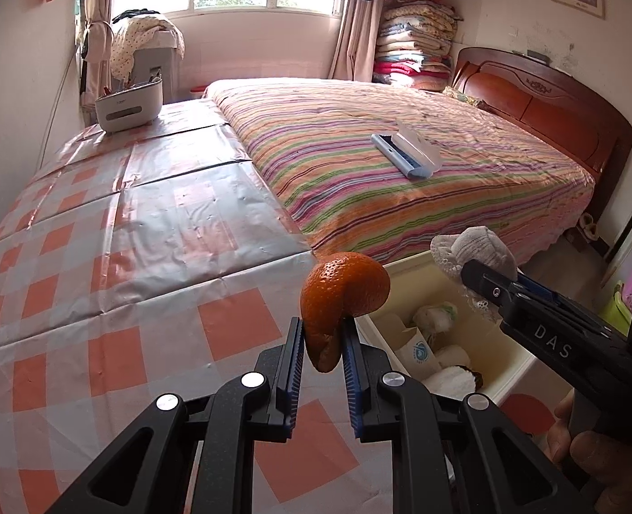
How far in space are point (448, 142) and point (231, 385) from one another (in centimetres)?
78.0

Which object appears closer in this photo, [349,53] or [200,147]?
[200,147]

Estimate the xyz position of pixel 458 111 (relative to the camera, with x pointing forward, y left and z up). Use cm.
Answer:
(122.8, -77.4, 80.1)

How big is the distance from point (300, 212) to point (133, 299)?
0.247 m

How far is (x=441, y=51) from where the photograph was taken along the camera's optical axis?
1.916 metres

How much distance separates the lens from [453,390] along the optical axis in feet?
0.720

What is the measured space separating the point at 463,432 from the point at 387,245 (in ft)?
1.112

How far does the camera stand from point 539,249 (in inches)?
34.68

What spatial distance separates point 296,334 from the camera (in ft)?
0.353

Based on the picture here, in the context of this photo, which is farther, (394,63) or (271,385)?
(394,63)

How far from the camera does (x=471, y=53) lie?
1699mm

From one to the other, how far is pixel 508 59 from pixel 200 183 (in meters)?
2.517

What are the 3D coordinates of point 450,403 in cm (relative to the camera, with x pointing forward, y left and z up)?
(7.0, -4.1, -4.5)

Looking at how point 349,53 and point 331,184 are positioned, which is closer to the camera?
point 331,184

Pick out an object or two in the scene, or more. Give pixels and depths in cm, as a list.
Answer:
- counter (116,243): 26.7 cm

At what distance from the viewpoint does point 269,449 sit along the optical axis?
0.143 meters

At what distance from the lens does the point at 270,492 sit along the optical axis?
0.121m

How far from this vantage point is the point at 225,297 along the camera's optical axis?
23.0 cm
